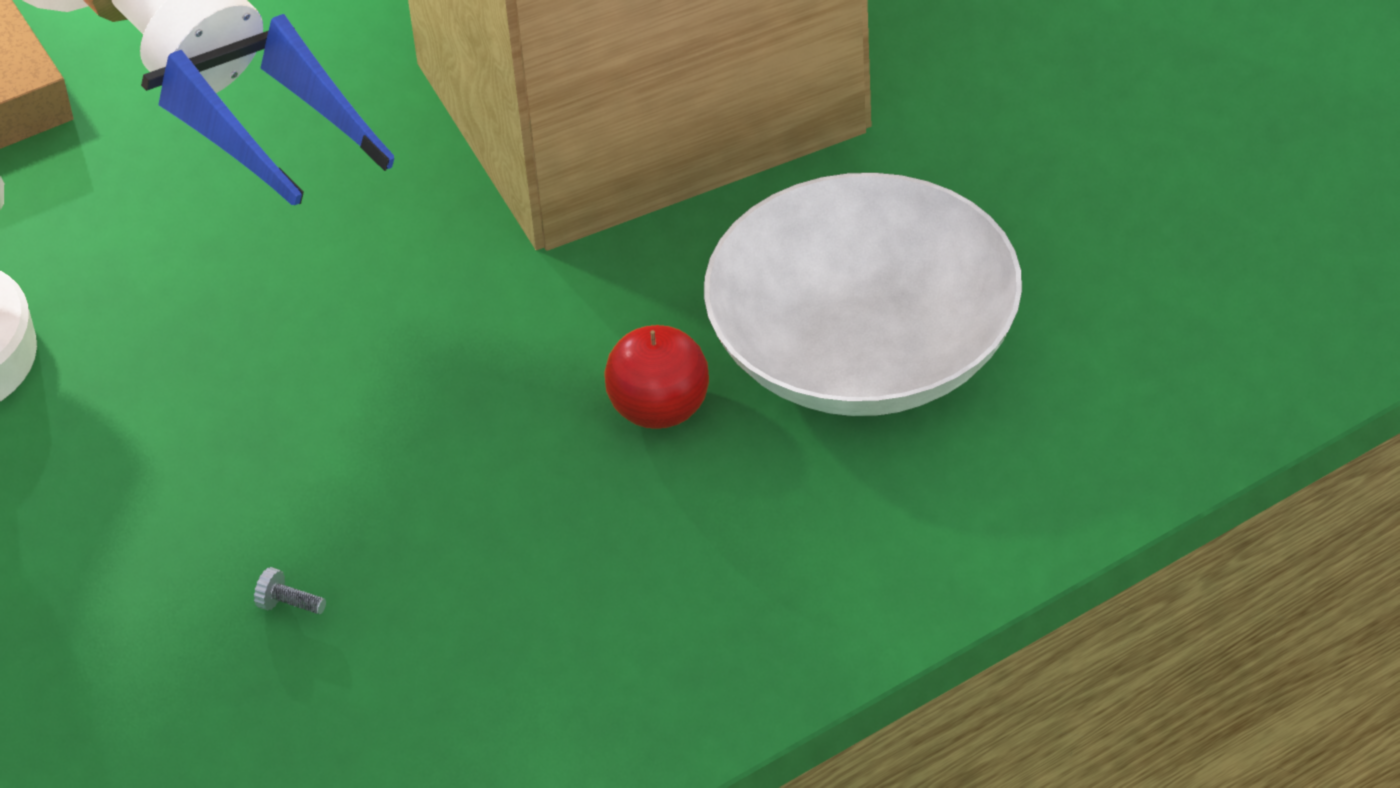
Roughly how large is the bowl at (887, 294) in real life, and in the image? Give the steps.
Physical span ≈ 18.7 cm
Endpoints: (704, 294), (1020, 294)
Span in the image = 1020 − 704 = 316 px
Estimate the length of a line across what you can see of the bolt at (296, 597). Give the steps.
Physical span ≈ 4.1 cm
Endpoints: (257, 584), (324, 607)
Span in the image = √((324 − 257)² + (607 − 584)²) = 71 px
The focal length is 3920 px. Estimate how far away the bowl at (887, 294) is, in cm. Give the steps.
Depth = focal length × physical span ÷ span in the image = 3920 × 18.7 ÷ 316 = 232.0 cm
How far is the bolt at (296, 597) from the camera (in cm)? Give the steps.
Depth = focal length × physical span ÷ span in the image = 3920 × 4.1 ÷ 71 = 226.4 cm
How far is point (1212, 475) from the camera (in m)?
2.28
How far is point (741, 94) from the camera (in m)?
2.42
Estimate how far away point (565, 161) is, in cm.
238.7
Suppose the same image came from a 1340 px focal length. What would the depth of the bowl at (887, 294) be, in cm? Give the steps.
Depth = focal length × physical span ÷ span in the image = 1340 × 18.7 ÷ 316 = 79.3 cm
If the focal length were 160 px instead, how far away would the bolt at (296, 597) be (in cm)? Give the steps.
Depth = focal length × physical span ÷ span in the image = 160 × 4.1 ÷ 71 = 9.2 cm
